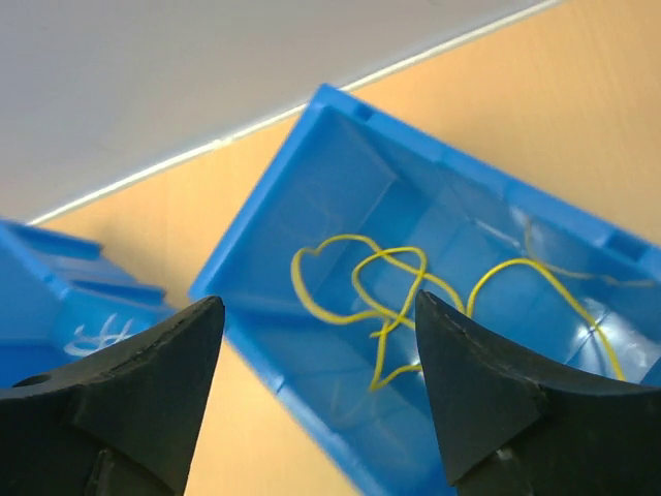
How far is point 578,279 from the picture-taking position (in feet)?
0.733

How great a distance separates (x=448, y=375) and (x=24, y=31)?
14.50 inches

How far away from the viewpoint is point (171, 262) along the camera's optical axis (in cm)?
43.7

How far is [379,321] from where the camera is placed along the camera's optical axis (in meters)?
0.304

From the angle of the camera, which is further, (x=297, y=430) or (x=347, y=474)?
(x=297, y=430)

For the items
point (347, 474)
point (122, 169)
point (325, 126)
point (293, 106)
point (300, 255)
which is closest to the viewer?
point (347, 474)

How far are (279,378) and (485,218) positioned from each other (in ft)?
0.484

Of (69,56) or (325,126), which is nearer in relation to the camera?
(325,126)

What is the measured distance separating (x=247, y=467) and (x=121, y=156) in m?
0.358

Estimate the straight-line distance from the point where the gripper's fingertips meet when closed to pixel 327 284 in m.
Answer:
0.180

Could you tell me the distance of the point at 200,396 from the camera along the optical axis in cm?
12.3

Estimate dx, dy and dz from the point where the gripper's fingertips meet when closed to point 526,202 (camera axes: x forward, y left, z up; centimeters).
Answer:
(1.6, -8.4, 3.9)

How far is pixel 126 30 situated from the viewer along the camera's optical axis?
0.299m

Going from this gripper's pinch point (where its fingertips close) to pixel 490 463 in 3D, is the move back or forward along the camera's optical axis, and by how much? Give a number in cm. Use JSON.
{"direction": "back", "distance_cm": 6.8}

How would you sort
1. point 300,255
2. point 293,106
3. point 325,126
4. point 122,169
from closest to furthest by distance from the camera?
point 325,126, point 300,255, point 293,106, point 122,169

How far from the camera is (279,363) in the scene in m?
0.222

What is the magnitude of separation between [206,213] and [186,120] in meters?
0.095

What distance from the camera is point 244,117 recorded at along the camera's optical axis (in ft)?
1.347

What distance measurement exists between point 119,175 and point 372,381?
0.415 meters

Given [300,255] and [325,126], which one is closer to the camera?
[325,126]

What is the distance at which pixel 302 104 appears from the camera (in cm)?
39.4

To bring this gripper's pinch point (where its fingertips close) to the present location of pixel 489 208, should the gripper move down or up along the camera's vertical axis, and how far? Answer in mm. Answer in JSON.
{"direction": "up", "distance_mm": 41}

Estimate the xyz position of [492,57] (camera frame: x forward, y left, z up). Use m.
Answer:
(0.305, -0.120, 0.146)

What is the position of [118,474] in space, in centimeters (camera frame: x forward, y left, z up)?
(7.7, 4.1, -4.3)

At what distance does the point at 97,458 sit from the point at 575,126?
305 millimetres

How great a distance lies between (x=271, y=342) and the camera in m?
0.239

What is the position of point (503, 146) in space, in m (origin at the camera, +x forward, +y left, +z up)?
(0.288, -0.121, 0.074)
